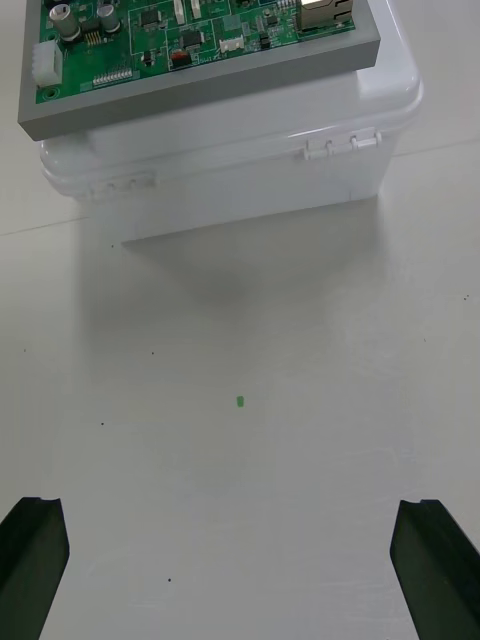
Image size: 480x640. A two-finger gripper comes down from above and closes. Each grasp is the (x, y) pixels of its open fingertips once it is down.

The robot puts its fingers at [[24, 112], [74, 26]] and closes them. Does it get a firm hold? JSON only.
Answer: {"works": false, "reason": "blocked"}

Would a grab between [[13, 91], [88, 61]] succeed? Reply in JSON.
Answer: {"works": true}

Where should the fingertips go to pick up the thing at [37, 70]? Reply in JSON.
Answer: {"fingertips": [[10, 74], [91, 56]]}

